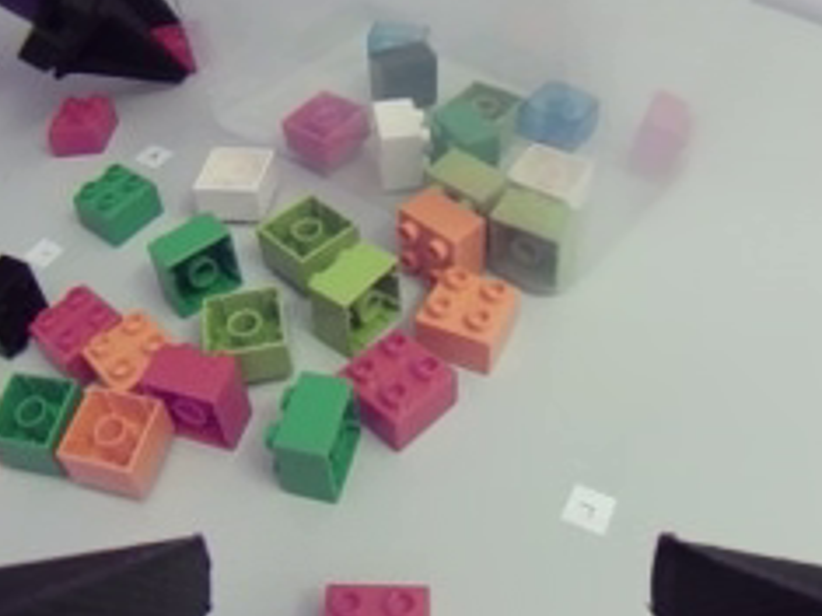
Planning a pinch grasp: is the pink brick located at (187,379) narrower than the 2 centimetres finger gap? Return a boolean. -> False
How far does the pink brick located at (187,379) lie from the point of view of this shot? Use cm. Leave out the unit. -> 26.8
